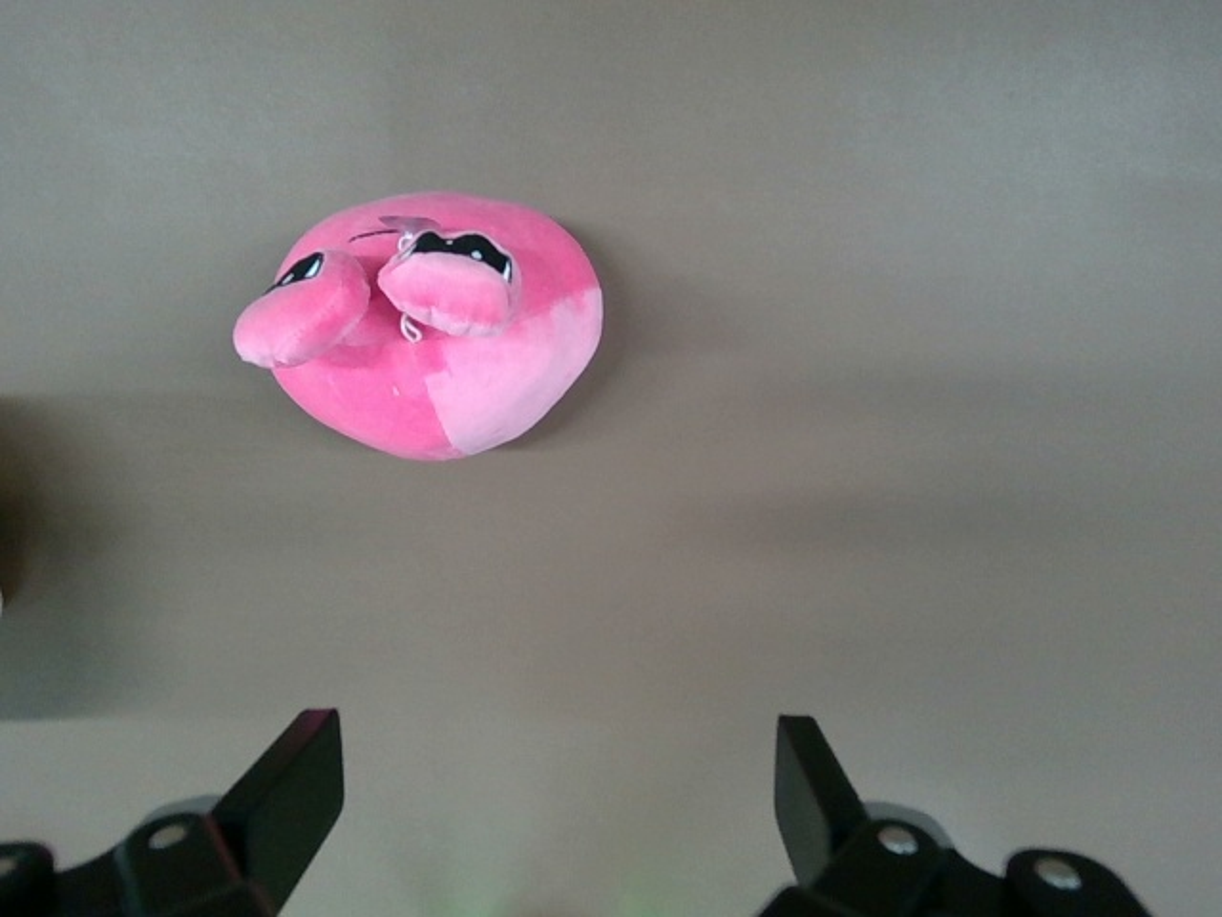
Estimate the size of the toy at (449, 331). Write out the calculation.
Actual size ≈ 15.1 cm
Endpoints: (317, 226), (546, 409)
Apparent size = √((546 − 317)² + (409 − 226)²) = 293 px
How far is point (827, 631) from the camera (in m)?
0.561
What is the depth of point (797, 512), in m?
0.533
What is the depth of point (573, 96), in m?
0.450
